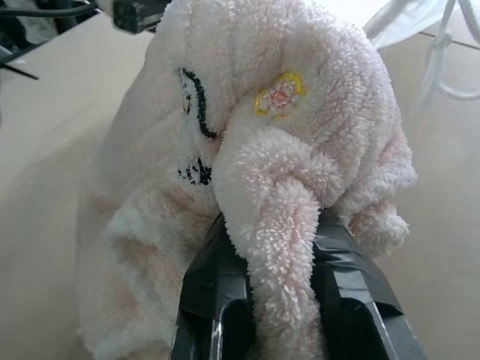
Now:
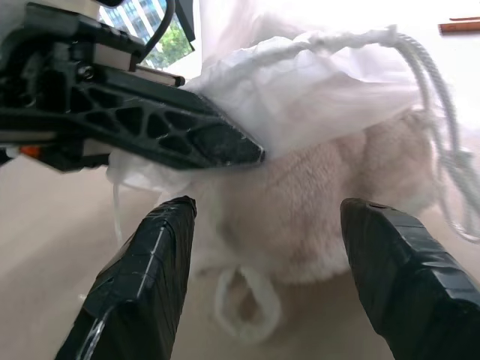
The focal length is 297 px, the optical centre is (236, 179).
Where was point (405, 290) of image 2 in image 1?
on the gripper
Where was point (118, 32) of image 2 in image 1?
out of view
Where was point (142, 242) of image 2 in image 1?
on the gripper
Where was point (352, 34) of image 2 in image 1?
out of view
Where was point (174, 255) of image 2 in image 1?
on the gripper
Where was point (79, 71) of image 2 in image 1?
out of view
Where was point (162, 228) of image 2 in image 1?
on the gripper
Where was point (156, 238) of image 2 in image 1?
on the gripper
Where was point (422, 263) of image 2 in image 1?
on the gripper
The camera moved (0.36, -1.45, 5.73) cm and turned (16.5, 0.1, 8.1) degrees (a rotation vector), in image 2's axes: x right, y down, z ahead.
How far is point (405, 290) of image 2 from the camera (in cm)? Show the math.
In image 1: it moves with the camera, so can't triangulate
Estimated depth ≈ 6.2 cm
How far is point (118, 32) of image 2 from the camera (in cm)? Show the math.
In image 1: out of view, so can't triangulate
Estimated depth ≈ 11.2 cm
